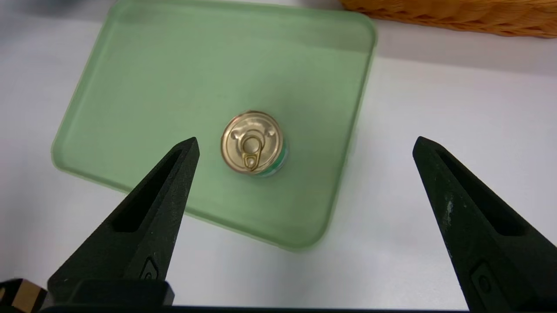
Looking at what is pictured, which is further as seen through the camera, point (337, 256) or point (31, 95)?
point (31, 95)

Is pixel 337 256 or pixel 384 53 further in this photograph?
pixel 384 53

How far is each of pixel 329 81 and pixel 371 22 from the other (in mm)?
79

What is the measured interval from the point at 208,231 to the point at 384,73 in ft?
0.85

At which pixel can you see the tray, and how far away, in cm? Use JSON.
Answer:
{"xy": [131, 87], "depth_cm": 38.0}

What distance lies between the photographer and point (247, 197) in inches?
12.15

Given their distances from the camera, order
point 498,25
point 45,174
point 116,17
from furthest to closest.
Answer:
point 116,17
point 45,174
point 498,25

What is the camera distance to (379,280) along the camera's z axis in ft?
0.86

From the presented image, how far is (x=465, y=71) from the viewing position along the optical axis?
0.945 feet

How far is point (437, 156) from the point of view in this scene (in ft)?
0.33

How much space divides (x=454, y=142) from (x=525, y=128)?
0.06 meters

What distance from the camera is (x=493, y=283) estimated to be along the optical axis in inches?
2.74

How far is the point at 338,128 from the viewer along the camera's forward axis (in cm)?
30.3

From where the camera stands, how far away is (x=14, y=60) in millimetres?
448

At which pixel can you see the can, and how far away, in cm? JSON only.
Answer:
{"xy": [252, 142], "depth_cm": 28.4}

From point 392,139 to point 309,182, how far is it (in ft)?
0.32

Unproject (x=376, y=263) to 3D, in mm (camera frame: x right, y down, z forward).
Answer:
(91, 100, 266)

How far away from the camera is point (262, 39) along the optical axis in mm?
350

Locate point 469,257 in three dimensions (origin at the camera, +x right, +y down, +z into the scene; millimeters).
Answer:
(54, 28, 80)
